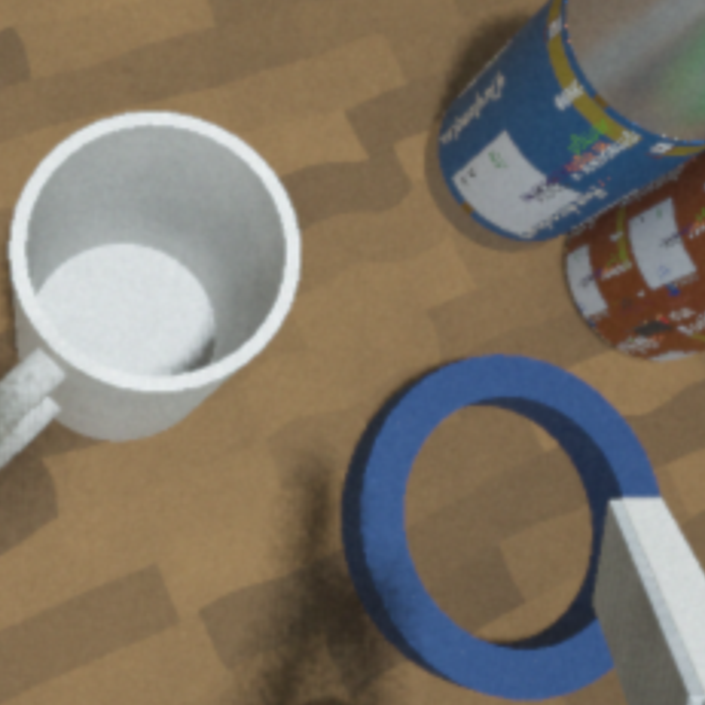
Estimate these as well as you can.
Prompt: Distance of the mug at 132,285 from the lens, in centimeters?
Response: Maybe 34.5 cm.

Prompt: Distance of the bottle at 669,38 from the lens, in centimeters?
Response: Maybe 25.2 cm.

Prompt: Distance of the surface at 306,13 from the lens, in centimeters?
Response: Maybe 38.5 cm.

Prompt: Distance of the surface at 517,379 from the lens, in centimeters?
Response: Maybe 35.6 cm.

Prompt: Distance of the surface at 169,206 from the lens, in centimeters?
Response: Maybe 30.3 cm.

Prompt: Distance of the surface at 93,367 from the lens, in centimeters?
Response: Maybe 23.1 cm.

